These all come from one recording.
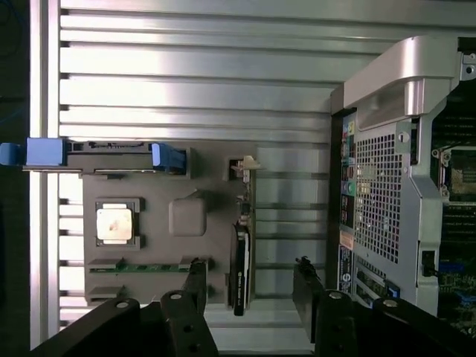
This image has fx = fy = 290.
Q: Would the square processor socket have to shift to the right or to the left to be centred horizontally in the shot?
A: right
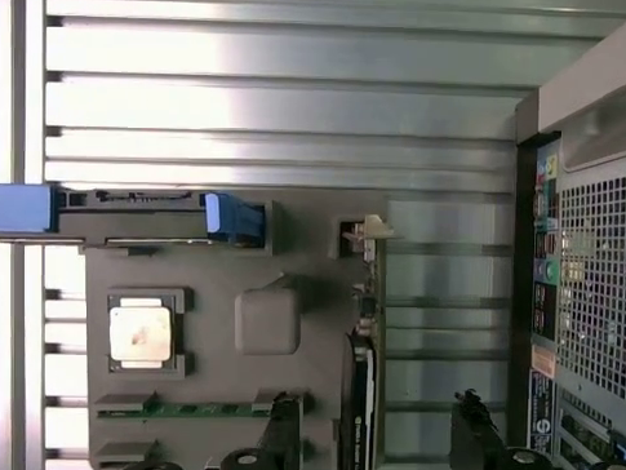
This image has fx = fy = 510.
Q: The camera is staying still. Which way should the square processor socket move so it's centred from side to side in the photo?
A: right
